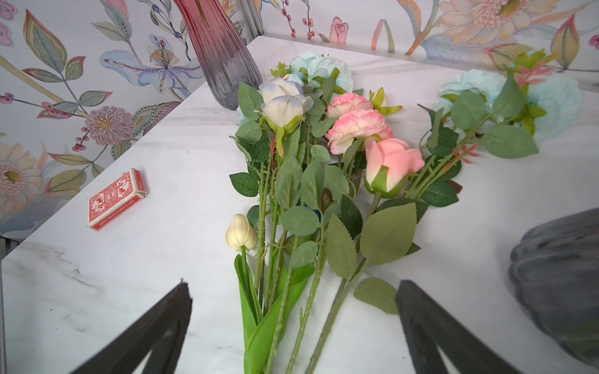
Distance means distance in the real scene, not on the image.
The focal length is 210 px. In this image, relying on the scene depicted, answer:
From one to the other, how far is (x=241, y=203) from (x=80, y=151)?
42.4cm

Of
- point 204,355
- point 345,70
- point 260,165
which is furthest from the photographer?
point 345,70

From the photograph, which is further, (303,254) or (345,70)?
(345,70)

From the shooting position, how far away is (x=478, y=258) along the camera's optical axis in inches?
8.02

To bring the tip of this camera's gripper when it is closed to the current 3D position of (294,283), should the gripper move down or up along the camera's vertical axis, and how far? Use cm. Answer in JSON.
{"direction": "down", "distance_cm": 5.1}

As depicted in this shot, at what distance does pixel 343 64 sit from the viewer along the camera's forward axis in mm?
312

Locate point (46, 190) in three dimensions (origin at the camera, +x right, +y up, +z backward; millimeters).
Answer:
(-521, -23, -443)

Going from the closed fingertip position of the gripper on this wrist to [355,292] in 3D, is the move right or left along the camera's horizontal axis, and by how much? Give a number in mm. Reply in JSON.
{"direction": "right", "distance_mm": 60}

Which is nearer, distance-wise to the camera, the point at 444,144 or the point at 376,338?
the point at 376,338

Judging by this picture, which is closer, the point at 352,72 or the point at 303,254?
the point at 303,254

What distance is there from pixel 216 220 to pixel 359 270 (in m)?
0.204

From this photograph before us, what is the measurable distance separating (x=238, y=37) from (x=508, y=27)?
400 millimetres

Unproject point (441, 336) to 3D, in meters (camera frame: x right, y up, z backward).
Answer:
(0.048, -0.047, -0.067)

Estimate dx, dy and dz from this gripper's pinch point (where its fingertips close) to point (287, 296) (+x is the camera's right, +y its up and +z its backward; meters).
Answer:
(-0.005, -0.057, -0.110)

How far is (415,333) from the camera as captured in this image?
0.081 m

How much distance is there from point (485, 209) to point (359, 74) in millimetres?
283

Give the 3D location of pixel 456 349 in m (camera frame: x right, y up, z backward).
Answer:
(0.049, -0.047, -0.062)

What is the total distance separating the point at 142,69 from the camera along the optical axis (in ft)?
1.566

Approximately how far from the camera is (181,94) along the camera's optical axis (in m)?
0.559

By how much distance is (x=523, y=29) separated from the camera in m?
0.285

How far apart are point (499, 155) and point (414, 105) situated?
5.35 inches

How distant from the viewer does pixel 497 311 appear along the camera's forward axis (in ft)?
0.596

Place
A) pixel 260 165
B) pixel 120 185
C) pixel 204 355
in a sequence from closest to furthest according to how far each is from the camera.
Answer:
1. pixel 204 355
2. pixel 260 165
3. pixel 120 185

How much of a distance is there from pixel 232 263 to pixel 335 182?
0.531 feet

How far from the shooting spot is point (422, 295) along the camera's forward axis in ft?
0.267

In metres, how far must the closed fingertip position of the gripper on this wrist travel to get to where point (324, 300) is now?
0.144

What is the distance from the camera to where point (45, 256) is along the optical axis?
0.356 metres
